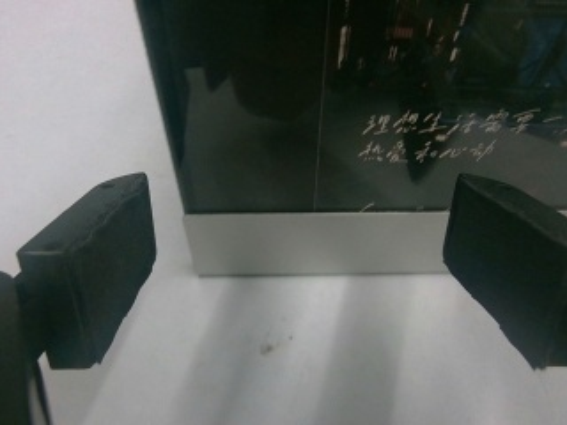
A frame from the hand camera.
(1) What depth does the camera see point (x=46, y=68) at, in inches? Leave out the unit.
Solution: 7.3
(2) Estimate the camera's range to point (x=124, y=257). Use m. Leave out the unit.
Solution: 0.079
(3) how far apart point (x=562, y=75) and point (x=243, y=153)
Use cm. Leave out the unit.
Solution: 7.3
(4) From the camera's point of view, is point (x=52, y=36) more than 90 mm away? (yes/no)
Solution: yes
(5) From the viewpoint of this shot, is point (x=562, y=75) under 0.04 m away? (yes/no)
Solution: no
